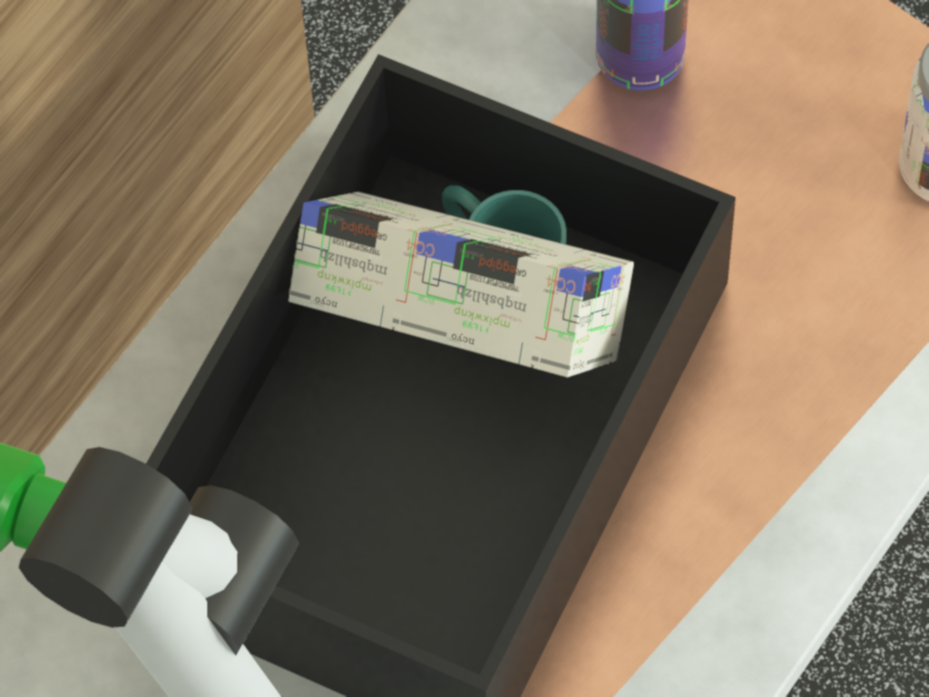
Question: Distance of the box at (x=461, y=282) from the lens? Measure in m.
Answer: 2.29 metres

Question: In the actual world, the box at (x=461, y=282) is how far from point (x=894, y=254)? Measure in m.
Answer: 0.34 metres

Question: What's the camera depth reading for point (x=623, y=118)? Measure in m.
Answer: 2.51 metres

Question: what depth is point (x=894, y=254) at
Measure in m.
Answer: 2.46 metres

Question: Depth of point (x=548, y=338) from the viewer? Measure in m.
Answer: 2.27 metres

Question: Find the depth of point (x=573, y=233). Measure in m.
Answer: 2.46 metres

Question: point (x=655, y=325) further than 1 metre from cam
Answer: yes

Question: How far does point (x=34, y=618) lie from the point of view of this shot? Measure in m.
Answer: 2.35 metres

